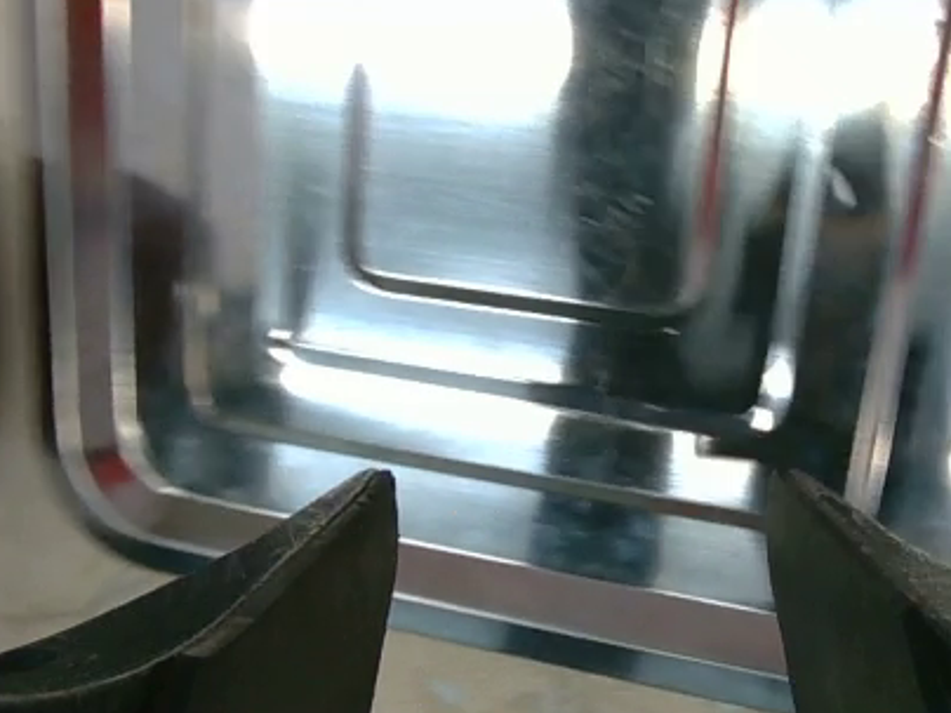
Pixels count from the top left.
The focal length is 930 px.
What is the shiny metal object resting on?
The shiny metal object is on a beige surface.
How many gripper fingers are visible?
Two fingers
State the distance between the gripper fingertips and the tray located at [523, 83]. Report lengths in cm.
10.5
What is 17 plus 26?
43
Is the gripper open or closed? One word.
Open
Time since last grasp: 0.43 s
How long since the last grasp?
0.43 s
